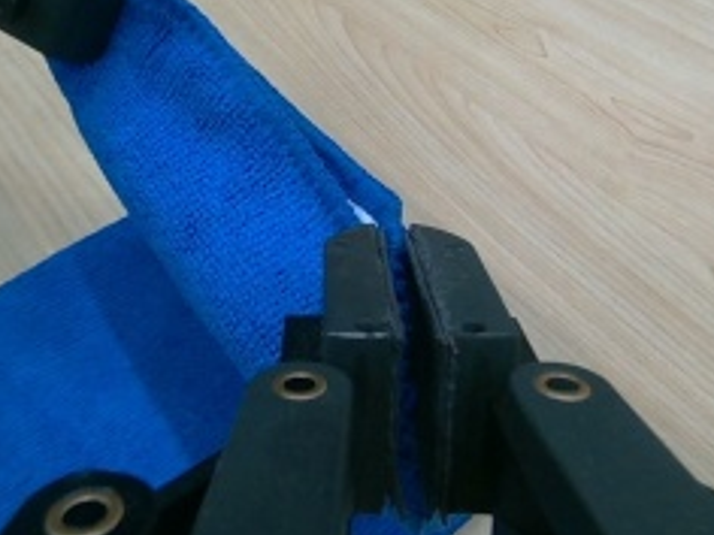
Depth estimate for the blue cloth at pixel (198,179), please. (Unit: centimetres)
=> Around 14.0 cm
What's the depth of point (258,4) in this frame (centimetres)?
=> Around 33.0 cm
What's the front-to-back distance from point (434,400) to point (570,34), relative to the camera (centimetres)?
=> Around 23.2 cm
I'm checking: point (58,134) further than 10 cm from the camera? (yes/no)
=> Yes
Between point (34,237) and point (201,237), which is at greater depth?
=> Point (34,237)
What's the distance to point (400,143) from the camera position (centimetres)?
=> Around 26.7 cm
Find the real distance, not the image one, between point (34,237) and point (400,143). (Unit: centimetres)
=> Around 14.5 cm
